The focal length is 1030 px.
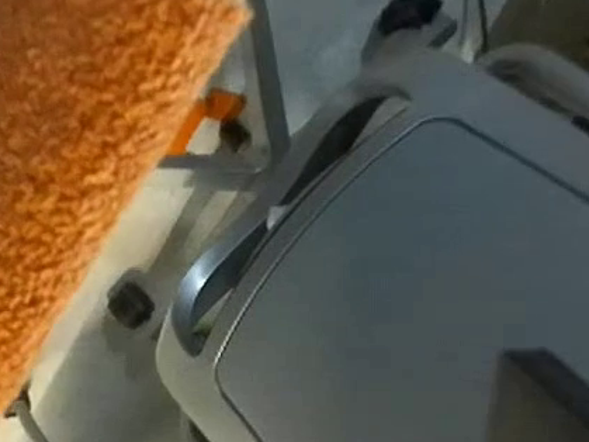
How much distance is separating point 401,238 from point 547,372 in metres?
0.80

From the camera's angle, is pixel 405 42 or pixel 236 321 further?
pixel 405 42

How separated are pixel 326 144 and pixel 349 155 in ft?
0.17

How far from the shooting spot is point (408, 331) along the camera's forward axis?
0.92m

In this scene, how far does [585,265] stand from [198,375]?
0.36m

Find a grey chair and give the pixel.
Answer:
(561, 348)

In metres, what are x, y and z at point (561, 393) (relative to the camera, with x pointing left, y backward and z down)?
(-0.037, -0.157, 0.025)

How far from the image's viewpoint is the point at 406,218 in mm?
964

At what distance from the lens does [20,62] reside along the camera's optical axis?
18.6cm

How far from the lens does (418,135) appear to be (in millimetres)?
994

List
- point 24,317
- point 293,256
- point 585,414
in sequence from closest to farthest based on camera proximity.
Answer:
1. point 585,414
2. point 24,317
3. point 293,256

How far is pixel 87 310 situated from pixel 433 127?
664mm

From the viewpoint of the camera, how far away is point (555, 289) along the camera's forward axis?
0.88m

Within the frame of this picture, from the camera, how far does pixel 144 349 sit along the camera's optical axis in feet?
5.09

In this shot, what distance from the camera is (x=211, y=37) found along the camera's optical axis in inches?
7.35

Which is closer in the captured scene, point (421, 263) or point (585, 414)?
point (585, 414)

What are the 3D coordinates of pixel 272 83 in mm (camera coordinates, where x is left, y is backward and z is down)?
(32, -1351, -174)

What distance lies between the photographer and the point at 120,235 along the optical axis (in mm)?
1428
